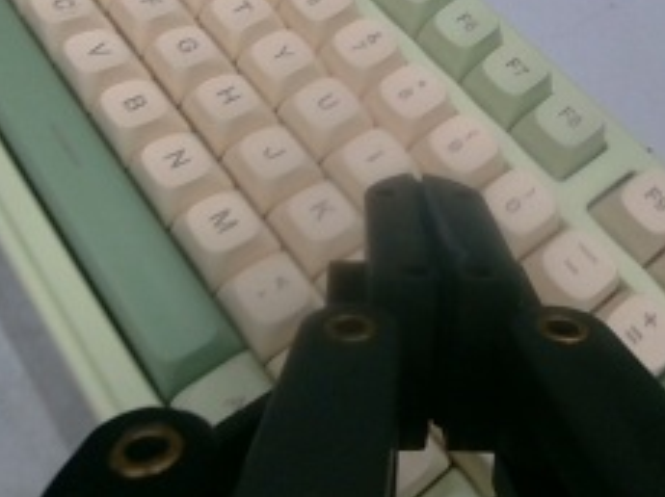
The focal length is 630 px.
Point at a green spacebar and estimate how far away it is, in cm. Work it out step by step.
Location: (169, 319)
Endpoints: (44, 203), (114, 157)
Size in pixels = √((114 - 44)² + (203 - 157)²) = 84 px
Physical size ≈ 1.7 cm
Distance = focal length · physical size / size in pixels = 630 · 1.7 / 84 = 12.8 cm
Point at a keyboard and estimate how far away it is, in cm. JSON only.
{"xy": [195, 53], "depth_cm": 15.5}
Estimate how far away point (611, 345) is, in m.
0.070
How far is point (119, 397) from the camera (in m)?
0.119
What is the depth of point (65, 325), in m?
0.125
